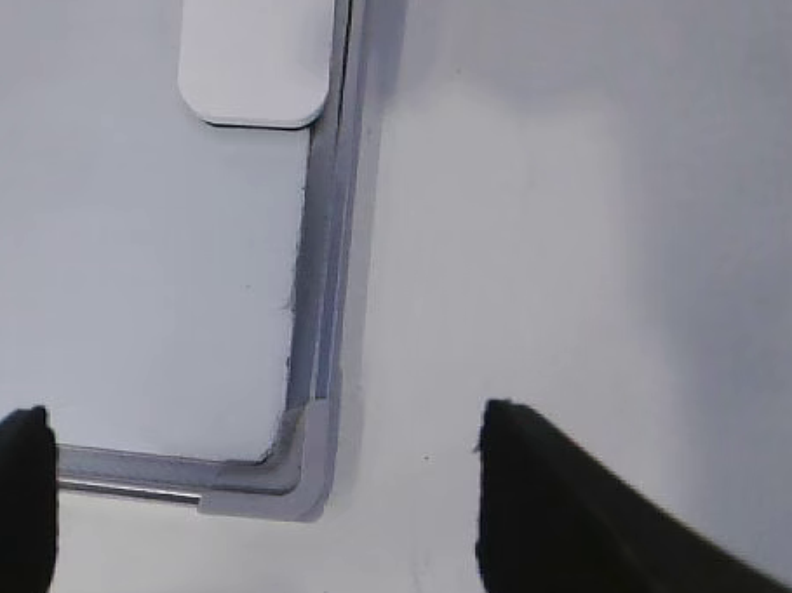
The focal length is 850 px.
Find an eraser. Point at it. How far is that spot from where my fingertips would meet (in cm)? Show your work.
Where the fingertips would meet: at (263, 460), depth ≈ 12.1 cm
Eraser: at (260, 9), depth ≈ 34.3 cm
Ahead = object depth - fingertip depth = 34.3 - 12.1 = 22.2 cm
Right of the fingertips ≈ -0.4 cm
Down from the fingertips ≈ -13.4 cm
Total distance = √(ahead² + right² + down²) = √(22.2² + (-0.4)² + (-13.4)²) = 25.9 cm
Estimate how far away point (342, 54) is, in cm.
36.8
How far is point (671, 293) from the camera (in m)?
0.350
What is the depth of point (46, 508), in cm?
11.4
